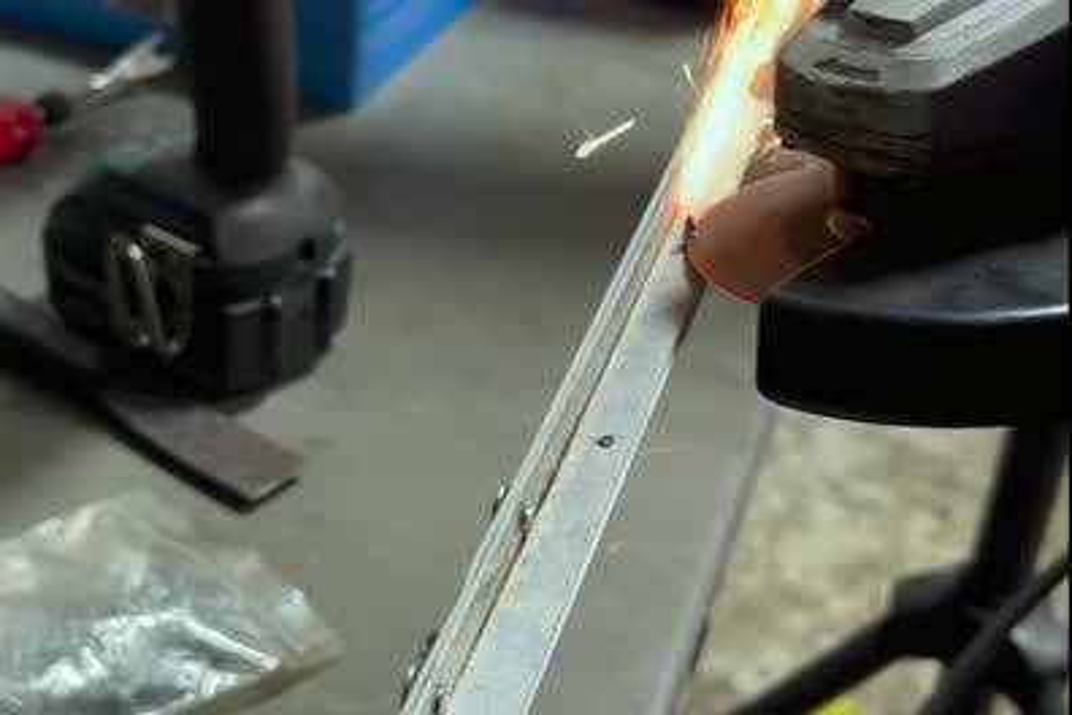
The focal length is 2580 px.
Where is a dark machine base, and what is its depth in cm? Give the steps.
Pixel: (209, 274)
Endpoints: (47, 242), (347, 299)
Span in the image = √((347 - 47)² + (299 - 242)²) = 305 px
Actual span ≈ 11.2 cm
Depth = focal length · actual span / span in the image = 2580 · 11.2 / 305 = 94.7 cm
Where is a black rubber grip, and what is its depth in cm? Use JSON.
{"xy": [14, 334], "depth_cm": 96.5}
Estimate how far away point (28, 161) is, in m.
1.080
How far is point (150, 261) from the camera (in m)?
0.943
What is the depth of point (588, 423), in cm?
75.2
